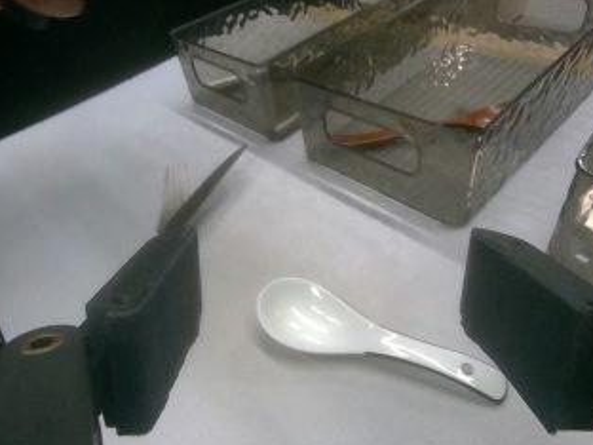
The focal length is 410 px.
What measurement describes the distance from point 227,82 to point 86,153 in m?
0.170

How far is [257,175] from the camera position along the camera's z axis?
35.7 cm

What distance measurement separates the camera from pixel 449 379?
0.202 meters

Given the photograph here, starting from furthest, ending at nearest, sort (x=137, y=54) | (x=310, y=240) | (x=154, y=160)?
(x=137, y=54), (x=154, y=160), (x=310, y=240)

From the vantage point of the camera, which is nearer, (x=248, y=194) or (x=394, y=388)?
(x=394, y=388)

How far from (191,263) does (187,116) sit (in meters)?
0.395

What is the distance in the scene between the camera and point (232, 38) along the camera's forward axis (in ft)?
1.550

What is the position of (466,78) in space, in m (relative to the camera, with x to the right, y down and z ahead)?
(0.169, -0.143, 0.411)

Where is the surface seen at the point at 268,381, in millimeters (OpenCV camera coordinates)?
(-15, 88, 227)

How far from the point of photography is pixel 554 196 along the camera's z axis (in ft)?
0.941

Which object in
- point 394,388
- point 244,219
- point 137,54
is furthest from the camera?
point 137,54

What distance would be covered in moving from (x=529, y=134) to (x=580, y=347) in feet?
0.855

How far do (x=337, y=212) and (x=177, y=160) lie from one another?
175 mm

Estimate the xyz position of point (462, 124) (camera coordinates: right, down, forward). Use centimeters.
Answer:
(13.5, -8.0, 33.7)

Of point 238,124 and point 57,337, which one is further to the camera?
point 238,124

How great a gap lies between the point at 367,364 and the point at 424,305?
0.167ft

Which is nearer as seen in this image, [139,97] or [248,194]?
[248,194]

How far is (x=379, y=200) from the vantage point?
0.311 meters

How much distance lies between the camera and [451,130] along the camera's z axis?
0.234 metres

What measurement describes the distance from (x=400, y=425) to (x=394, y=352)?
34 millimetres

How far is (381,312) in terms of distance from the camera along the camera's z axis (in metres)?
0.246

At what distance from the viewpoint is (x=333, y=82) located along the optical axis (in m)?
0.346

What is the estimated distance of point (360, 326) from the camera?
23.0cm
